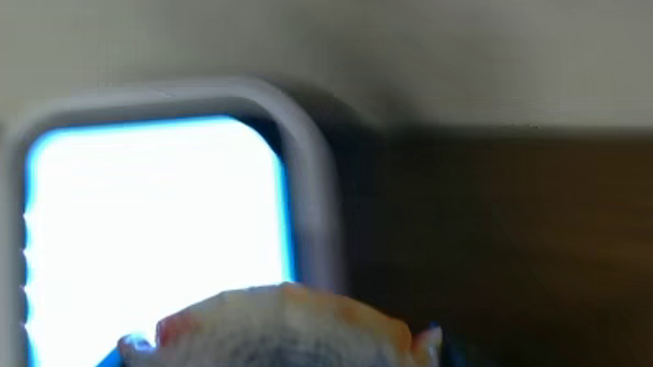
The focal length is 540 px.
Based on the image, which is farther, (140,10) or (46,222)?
(140,10)

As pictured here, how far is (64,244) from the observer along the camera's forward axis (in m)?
0.131

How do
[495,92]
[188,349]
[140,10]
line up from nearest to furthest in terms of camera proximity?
[188,349]
[140,10]
[495,92]

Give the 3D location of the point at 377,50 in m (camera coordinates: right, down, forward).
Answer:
(0.018, -0.047, 0.192)

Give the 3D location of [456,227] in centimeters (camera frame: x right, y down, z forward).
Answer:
(5.2, 1.8, 22.4)

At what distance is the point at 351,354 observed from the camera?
3.15 inches

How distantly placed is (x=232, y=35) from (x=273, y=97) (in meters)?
0.053

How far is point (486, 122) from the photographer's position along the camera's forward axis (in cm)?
23.4

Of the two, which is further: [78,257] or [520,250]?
[520,250]

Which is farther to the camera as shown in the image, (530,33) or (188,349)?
(530,33)

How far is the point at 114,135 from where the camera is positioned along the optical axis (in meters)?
0.138

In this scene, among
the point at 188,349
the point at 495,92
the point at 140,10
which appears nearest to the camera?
the point at 188,349

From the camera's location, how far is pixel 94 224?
132mm

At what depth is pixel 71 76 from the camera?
19.8 cm

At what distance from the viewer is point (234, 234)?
0.442ft

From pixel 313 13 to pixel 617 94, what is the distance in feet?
0.414

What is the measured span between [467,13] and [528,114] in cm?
7.0

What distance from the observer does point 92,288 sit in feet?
0.424

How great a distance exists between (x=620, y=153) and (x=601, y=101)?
0.034 meters

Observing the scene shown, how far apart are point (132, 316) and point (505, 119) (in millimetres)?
172

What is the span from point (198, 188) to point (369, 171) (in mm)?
110

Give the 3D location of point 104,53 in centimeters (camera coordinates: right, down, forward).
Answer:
(-8.1, -4.8, 18.8)

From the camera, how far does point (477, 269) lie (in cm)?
21.6
